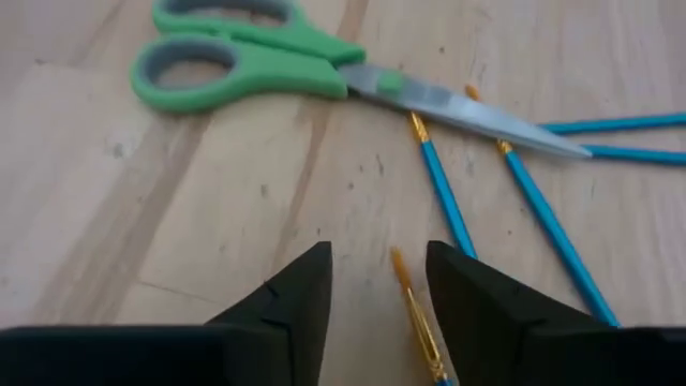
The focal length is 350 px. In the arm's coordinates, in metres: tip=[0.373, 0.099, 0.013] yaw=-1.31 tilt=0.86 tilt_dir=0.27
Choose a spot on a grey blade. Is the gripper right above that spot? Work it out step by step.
Grey blade: pixel (420, 97)
Spot straight below the gripper: (375, 265)
Gap right in the picture: about 0.020 m
Gap up in the picture: about 0.067 m
Picture right, in the arm's axes = (cos(yaw), sin(yaw)) = (cos(-1.31), sin(-1.31)) = (0.258, -0.966)
Picture up, in the arm's axes = (-sin(yaw), cos(yaw)) = (0.966, 0.258)
Move = gap right * picture right + gap up * picture up = 0.020 * (0.258, -0.966) + 0.067 * (0.966, 0.258) = (0.070, -0.002) m
Goal = tip + move = (0.373, 0.099) + (0.070, -0.002) = (0.443, 0.097) m
Length of the move = sqrt(0.070^2 + (-0.002)^2) = 0.070 m
Lined up (within 0.02 m)? 0.070 >= 0.02, so no
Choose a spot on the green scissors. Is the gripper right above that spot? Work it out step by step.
Green scissors: pixel (286, 58)
Spot straight below the gripper: (375, 265)
Gap right in the picture: about -0.035 m
Gap up in the picture: about 0.085 m
Picture right, in the arm's axes = (cos(yaw), sin(yaw)) = (cos(-1.31), sin(-1.31)) = (0.258, -0.966)
Picture up, in the arm's axes = (-sin(yaw), cos(yaw)) = (0.966, 0.258)
Move = gap right * picture right + gap up * picture up = -0.035 * (0.258, -0.966) + 0.085 * (0.966, 0.258) = (0.073, 0.056) m
Goal = tip + move = (0.373, 0.099) + (0.073, 0.056) = (0.446, 0.155) m
Length of the move = sqrt(0.073^2 + 0.056^2) = 0.092 m
Lined up (within 0.02 m)? 0.092 >= 0.02, so no
